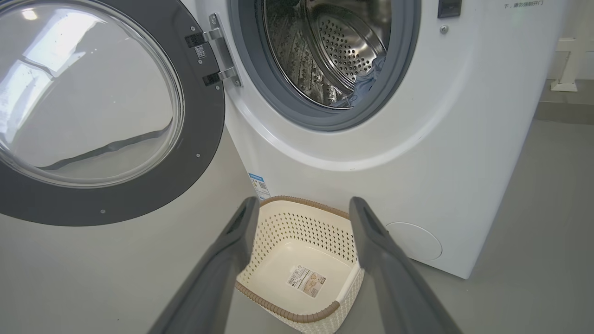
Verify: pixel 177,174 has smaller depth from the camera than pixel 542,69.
No.
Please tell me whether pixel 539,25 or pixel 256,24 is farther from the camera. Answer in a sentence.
Pixel 256,24 is deeper.
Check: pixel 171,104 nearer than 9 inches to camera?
No.
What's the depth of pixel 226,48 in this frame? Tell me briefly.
Depth: 17.5 inches.
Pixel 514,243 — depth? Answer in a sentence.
I'd say 17.8 inches.
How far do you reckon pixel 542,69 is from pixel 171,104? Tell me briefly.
Around 19.7 inches, point to point.
